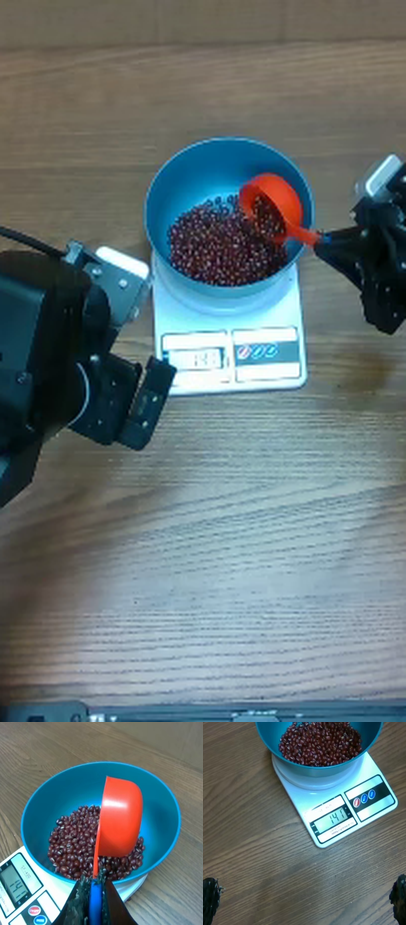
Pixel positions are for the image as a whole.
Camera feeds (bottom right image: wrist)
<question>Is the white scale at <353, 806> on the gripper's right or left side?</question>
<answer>Right, that's it.</answer>
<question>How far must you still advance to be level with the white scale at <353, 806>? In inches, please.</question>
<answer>Around 8.1in to go.</answer>
